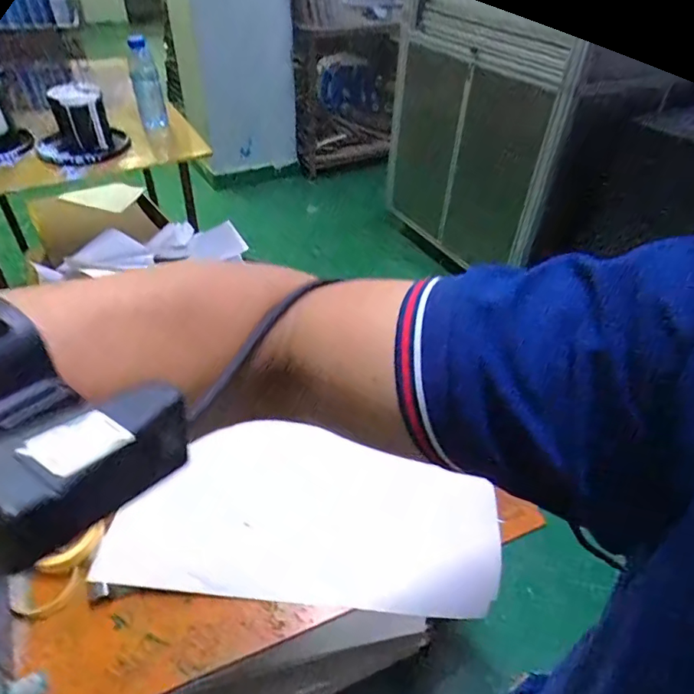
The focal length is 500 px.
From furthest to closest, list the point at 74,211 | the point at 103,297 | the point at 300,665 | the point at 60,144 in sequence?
the point at 74,211 → the point at 60,144 → the point at 300,665 → the point at 103,297

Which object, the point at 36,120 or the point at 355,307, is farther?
the point at 36,120

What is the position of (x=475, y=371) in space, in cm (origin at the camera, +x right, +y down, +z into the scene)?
(5.1, 1.0, 19.7)

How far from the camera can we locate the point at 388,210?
112.94 inches

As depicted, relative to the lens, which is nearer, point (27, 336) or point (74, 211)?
point (27, 336)

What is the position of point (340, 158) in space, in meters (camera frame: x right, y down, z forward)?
(-0.034, -0.979, 2.594)

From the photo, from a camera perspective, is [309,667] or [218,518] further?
[309,667]

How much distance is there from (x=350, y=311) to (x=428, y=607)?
618 millimetres

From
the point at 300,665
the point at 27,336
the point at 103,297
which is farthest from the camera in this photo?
the point at 300,665

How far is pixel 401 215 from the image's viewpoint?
2699 mm

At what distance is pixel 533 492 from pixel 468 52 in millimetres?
1932

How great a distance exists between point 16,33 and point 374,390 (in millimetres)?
1797

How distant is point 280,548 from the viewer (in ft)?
2.389

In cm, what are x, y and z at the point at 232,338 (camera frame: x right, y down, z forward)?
(-5.0, -0.4, 22.0)

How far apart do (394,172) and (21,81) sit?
1.789 metres

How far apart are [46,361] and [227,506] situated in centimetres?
59.7

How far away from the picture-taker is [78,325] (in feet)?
0.570

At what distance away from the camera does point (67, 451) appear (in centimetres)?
13.5

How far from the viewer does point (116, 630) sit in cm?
62.2

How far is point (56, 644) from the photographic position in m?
0.602

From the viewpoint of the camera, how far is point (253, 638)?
24.52 inches

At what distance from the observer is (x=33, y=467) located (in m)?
0.125

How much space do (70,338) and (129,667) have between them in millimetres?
597
